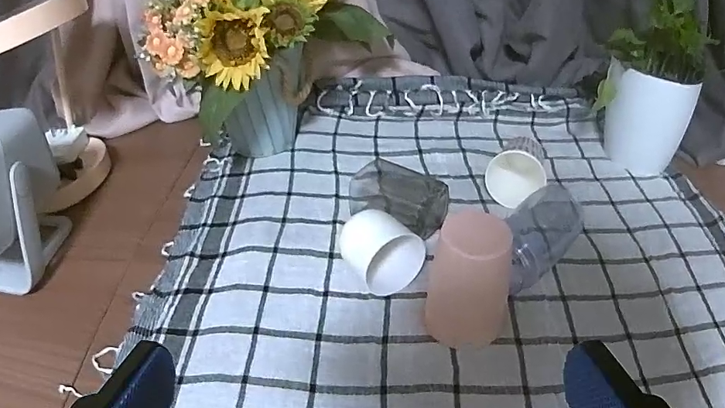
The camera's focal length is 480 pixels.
In a frame centered on the paper cup near (514, 172) with image x pointing right, is the x coordinate of the white cup near (381, 252) negative or positive? -> negative
Poking the paper cup near (514, 172) so it moves away from the image's vertical centre line: right or left side? -> left
If a point cloud filter discards everything beyond a cutoff distance, which of the pink cup near (467, 280) or the paper cup near (514, 172) could survive while the other is cut? -> the pink cup
